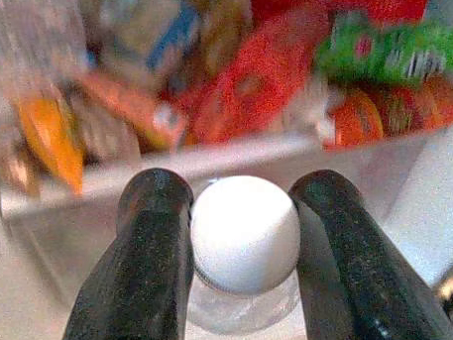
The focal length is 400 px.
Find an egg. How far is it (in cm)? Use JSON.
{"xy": [245, 221], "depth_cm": 8.9}
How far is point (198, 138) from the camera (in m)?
0.43
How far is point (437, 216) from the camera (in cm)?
58.3
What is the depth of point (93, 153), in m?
0.40
